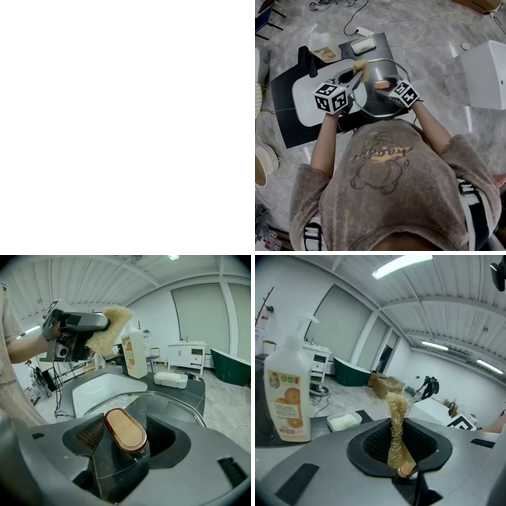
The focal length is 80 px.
If I'm looking through this camera, how far away is the yellowish loofah scrubber at pixel (394, 419)?
[a] 0.09 m [b] 0.14 m [c] 0.04 m [d] 0.06 m
[a] 0.09 m
If I'm looking through this camera, how far away is point (357, 380)?
[a] 1.77 m [b] 2.54 m
[b] 2.54 m
If I'm looking through this camera, how far away is point (432, 354)?
[a] 15.35 m [b] 5.82 m [c] 3.59 m [d] 9.46 m
[c] 3.59 m
If I'm looking through this camera, how far away is point (330, 344)?
[a] 4.27 m [b] 2.22 m [c] 8.19 m
[b] 2.22 m
If I'm looking through this camera, how far away is point (365, 333)?
[a] 2.70 m [b] 4.42 m
[a] 2.70 m
If I'm looking through this camera, how far away is point (386, 392)?
[a] 2.42 m [b] 6.23 m [c] 3.88 m [d] 10.00 m
[a] 2.42 m
Need depth of point (463, 378) from the camera.
[a] 2.60 m [b] 4.55 m
[a] 2.60 m
